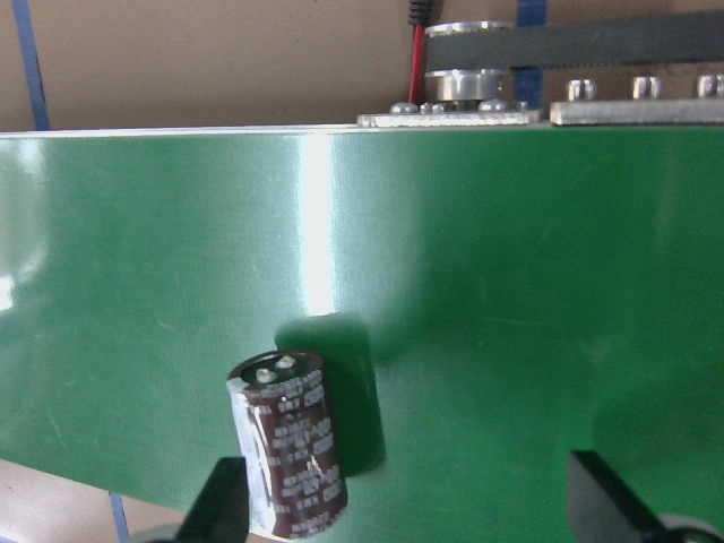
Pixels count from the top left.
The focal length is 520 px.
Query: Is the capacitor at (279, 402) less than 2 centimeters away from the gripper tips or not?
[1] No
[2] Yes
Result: 1
